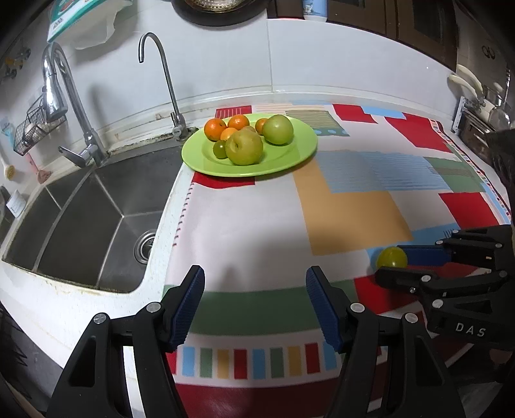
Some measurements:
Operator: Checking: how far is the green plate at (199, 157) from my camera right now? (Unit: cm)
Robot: about 28.1 centimeters
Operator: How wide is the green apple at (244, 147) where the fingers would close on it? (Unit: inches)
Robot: about 1.9 inches
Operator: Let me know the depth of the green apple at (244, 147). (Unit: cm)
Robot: about 23.8 centimeters
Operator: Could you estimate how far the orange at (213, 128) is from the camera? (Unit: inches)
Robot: about 12.1 inches
